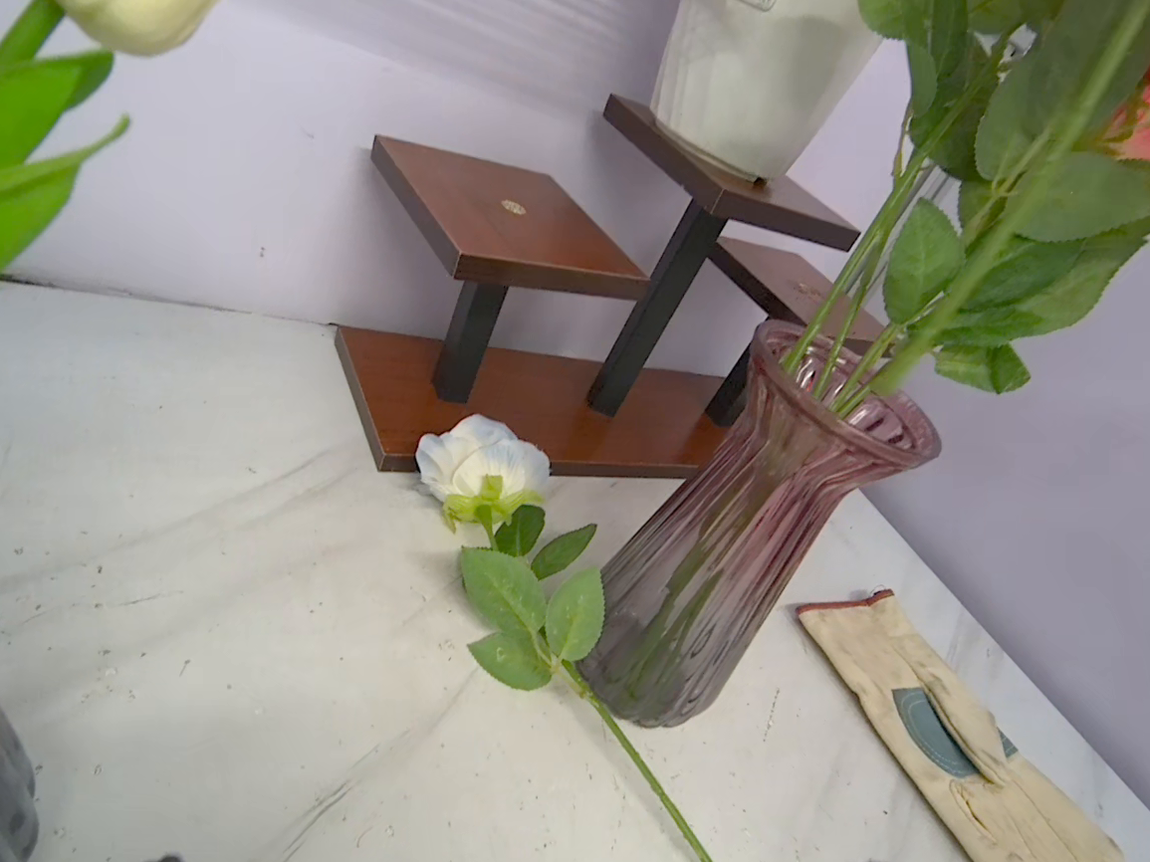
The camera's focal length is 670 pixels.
If I drag the slim ribbed vase straight away from the white rose at column 480, row 459, which way does it move in the image, left or right? Return JSON.
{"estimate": "right"}
If the image were flipped so that left becomes right, which side of the white rose at column 480, row 459 would the slim ribbed vase be on, left or right? Return JSON.
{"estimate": "left"}
